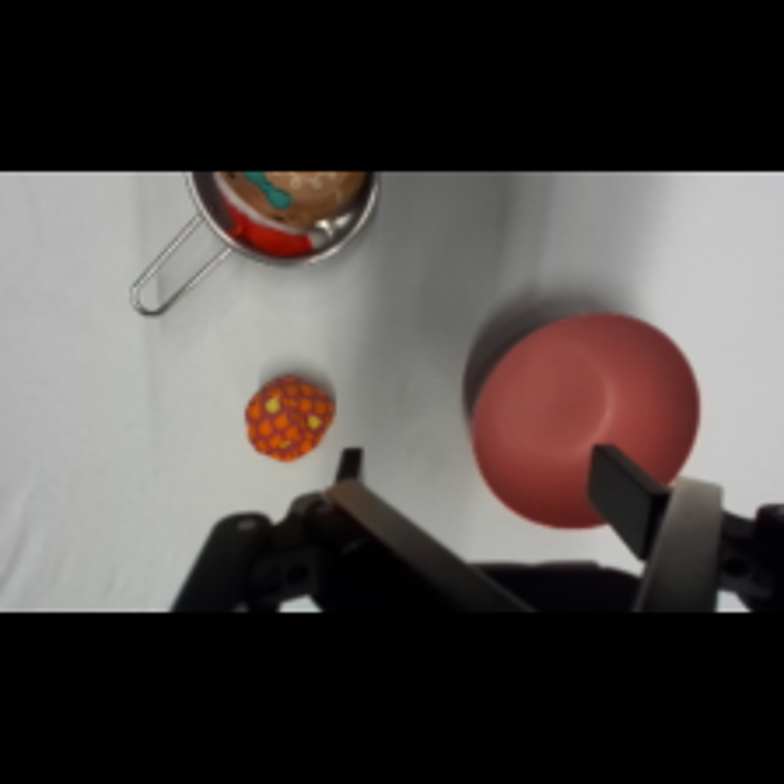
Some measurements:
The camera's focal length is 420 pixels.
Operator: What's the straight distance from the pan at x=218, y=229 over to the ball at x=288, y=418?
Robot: 14.5 cm.
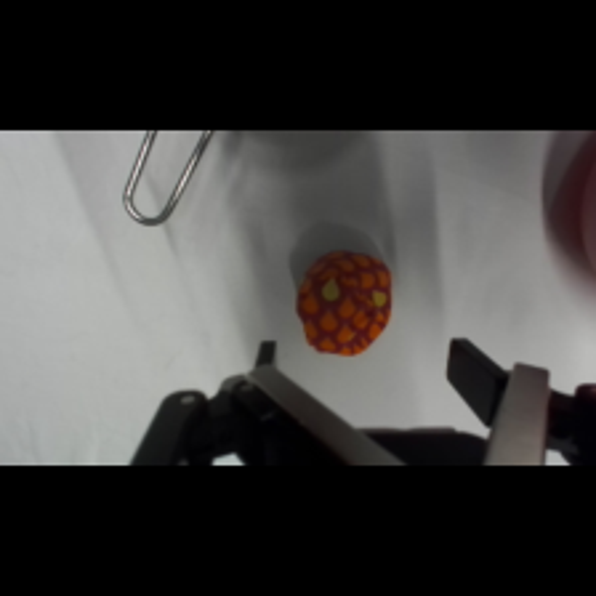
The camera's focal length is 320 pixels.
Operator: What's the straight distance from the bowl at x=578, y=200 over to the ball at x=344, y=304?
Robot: 18.0 cm.
